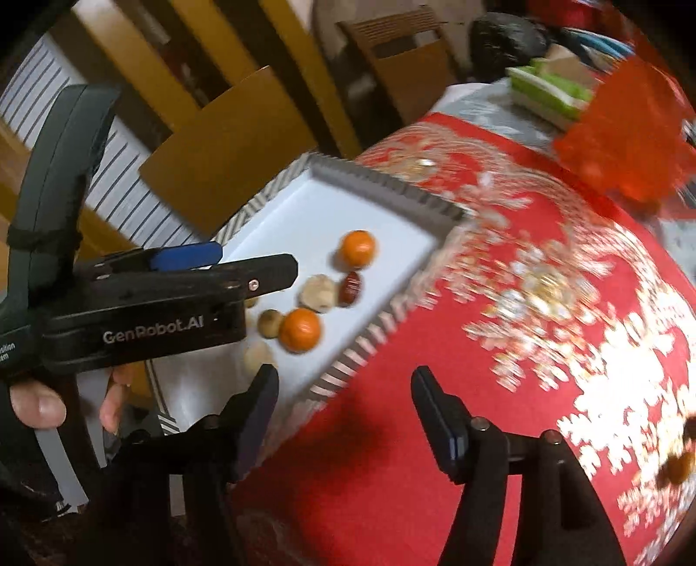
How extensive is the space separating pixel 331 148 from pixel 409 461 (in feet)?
2.692

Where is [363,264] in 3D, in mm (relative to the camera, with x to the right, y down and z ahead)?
(17, -30, 222)

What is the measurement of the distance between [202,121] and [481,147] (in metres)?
0.566

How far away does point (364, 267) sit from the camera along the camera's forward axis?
23.5 centimetres

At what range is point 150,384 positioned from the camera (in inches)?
9.14

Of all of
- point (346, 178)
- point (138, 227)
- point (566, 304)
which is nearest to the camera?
point (566, 304)

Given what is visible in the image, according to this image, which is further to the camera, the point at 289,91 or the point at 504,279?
the point at 289,91

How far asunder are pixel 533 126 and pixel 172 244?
84.2 centimetres

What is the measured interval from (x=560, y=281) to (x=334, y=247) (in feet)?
0.699

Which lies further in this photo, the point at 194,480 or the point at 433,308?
the point at 433,308

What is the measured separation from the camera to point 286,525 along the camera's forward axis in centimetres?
15.7

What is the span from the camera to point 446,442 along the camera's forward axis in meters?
0.071

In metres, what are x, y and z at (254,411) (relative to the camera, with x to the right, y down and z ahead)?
(-0.031, 0.039, 0.085)

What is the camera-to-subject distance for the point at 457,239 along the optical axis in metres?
0.184

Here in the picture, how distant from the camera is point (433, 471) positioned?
147 mm

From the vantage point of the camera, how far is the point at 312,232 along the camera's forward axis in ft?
0.915

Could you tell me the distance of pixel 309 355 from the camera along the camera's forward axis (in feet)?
0.710

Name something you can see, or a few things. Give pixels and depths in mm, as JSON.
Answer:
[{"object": "cloth", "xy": [435, 348], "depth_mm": 186}, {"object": "orange", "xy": [300, 329], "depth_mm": 195}]
